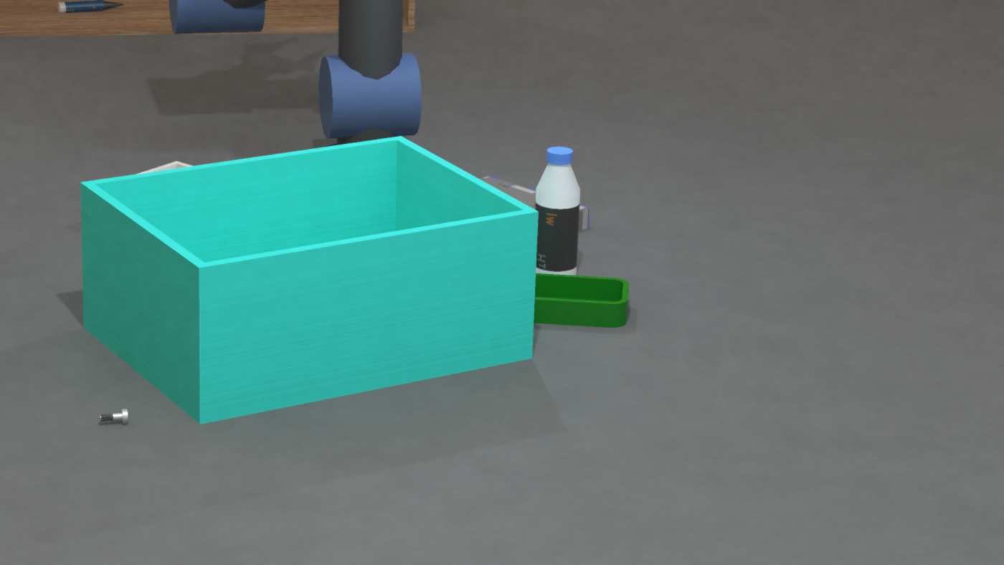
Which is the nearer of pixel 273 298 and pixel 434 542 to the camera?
pixel 434 542

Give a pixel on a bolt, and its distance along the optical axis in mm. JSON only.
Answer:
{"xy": [116, 416], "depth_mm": 2651}

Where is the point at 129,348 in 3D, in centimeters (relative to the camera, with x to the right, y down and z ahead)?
(-39.8, 7.0, 279.6)

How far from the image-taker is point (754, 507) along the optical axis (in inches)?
99.35

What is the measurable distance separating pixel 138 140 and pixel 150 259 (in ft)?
2.85

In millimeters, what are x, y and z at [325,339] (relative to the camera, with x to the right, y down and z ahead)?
(-183, 59, 2712)

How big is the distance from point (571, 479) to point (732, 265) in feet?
2.19

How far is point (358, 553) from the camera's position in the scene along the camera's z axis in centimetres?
240.0

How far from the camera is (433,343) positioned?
2.79m

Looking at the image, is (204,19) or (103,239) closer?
(103,239)

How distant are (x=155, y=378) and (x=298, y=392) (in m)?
0.16

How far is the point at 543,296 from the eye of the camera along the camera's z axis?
303.7 centimetres

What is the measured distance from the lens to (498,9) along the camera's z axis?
168.89 inches

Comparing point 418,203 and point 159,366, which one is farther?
point 418,203

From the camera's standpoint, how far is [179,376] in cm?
269.0

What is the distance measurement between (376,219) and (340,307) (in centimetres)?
35.3

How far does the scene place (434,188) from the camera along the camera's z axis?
2971 mm

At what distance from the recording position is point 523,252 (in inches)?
110.70
